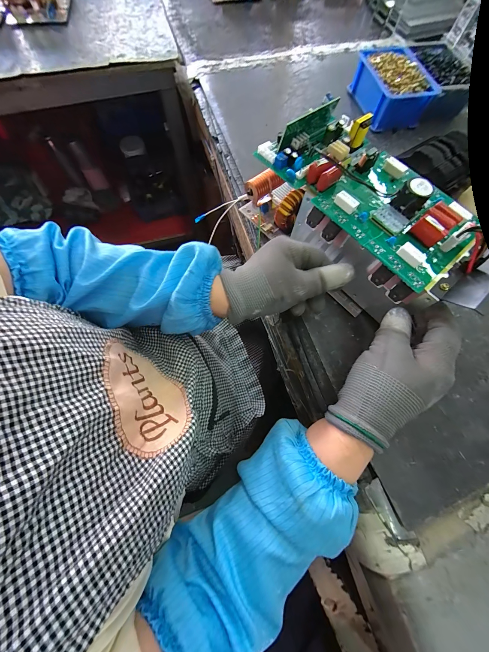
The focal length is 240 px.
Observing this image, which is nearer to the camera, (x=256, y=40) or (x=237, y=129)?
(x=237, y=129)

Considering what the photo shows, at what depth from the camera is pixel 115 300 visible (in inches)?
9.80

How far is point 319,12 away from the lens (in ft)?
2.166

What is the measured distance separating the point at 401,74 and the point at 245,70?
31.5 centimetres

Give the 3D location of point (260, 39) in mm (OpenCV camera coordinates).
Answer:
(38, -695, 584)

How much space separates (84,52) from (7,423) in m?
0.768

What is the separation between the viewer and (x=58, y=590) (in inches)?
4.95

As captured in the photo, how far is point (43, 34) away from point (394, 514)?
1.073m

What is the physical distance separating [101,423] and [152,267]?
14.9 centimetres

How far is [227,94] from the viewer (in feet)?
1.612

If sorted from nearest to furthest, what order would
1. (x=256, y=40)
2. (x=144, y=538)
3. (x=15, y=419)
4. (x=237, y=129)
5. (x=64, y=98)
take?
(x=15, y=419), (x=144, y=538), (x=237, y=129), (x=64, y=98), (x=256, y=40)

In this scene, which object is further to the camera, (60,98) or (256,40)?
(256,40)

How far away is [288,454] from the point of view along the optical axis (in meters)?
0.215

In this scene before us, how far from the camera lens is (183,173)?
866 mm

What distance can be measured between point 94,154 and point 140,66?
66.8 cm

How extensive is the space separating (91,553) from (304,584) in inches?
24.35

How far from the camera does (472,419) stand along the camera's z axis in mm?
278

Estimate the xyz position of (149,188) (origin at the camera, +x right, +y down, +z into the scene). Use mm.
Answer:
(-408, -588, 1031)

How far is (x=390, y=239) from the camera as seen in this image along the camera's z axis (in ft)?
0.765

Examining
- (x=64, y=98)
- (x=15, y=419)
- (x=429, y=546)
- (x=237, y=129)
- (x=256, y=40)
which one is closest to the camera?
(x=15, y=419)

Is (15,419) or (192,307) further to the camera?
(192,307)

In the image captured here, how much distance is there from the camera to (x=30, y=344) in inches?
6.19

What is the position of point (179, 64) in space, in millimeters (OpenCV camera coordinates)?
(-138, -553, 510)
